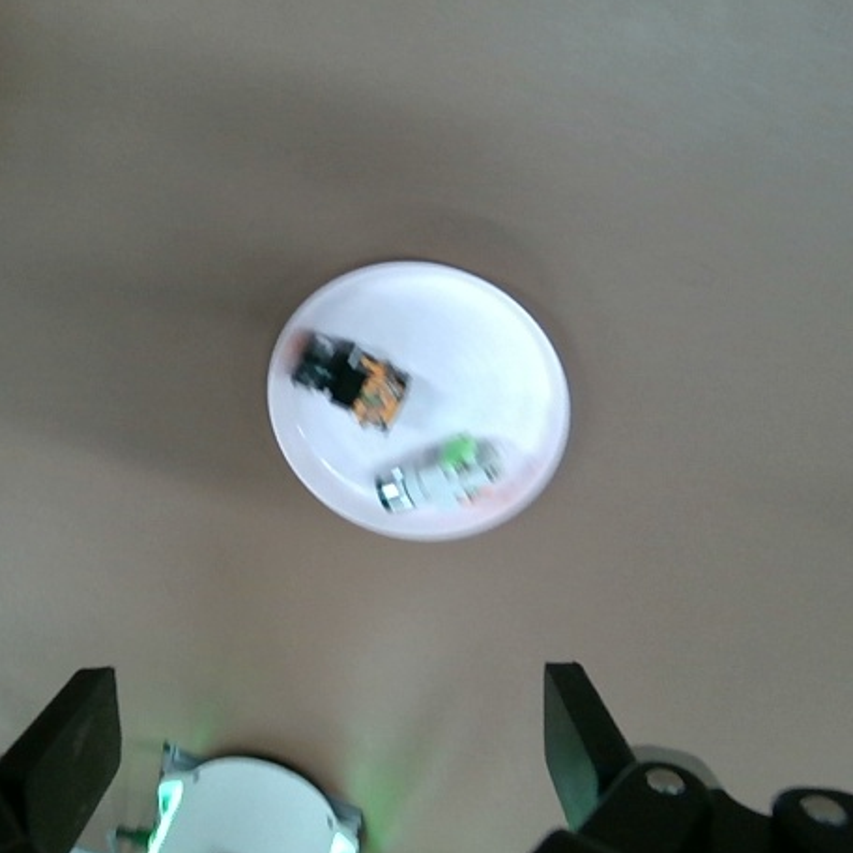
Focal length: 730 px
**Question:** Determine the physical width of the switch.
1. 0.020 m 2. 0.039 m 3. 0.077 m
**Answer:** 2. 0.039 m

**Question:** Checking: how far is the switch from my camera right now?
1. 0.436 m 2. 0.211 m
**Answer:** 1. 0.436 m

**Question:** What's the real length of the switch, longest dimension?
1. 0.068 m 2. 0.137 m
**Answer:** 1. 0.068 m

